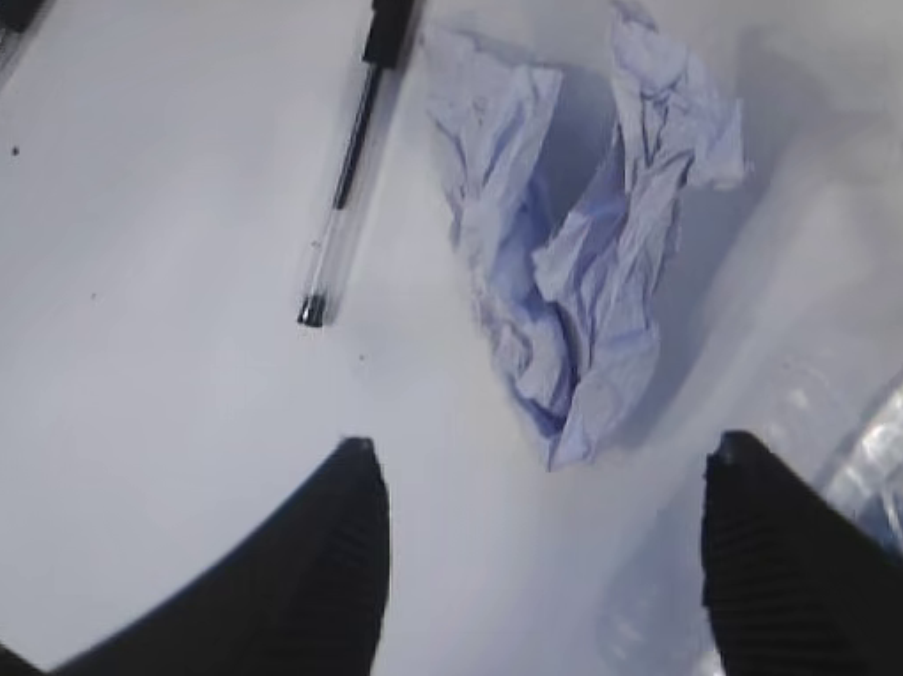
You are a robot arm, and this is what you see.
### From the wrist camera, does the crumpled paper located at (x=579, y=268) show up left or right of the gripper?
Right

